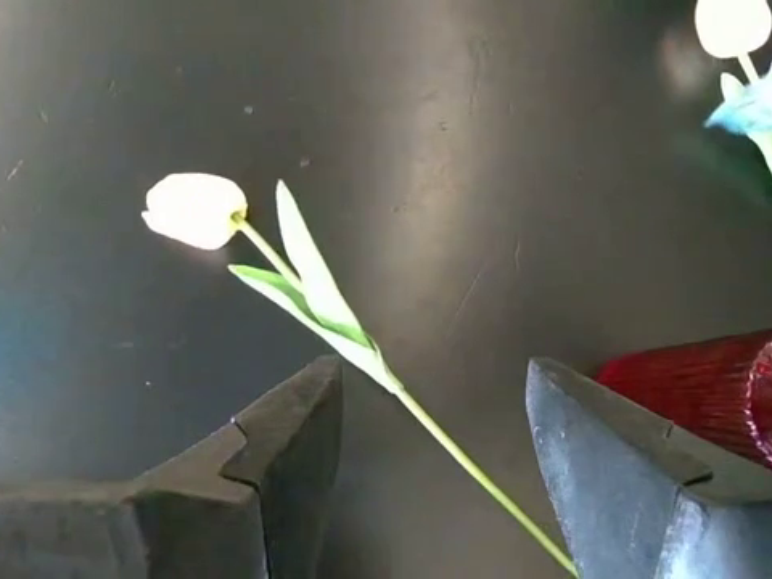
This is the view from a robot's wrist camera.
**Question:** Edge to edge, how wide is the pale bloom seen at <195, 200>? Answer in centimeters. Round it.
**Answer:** My estimate is 4 cm.

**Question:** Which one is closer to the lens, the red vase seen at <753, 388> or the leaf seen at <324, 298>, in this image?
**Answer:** The red vase is closer to the camera.

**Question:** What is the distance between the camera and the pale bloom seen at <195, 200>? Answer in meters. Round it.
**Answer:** Looks like 0.26 m.

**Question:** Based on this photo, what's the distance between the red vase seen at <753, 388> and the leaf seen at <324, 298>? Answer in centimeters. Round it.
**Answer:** It's about 18 cm.

